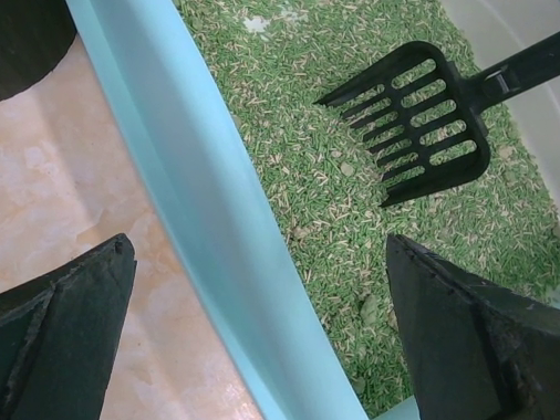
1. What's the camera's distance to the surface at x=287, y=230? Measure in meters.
0.319
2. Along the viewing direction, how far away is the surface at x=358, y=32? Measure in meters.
0.365
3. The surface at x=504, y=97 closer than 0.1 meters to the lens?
No.
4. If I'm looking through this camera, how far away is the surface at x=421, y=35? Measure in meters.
0.375
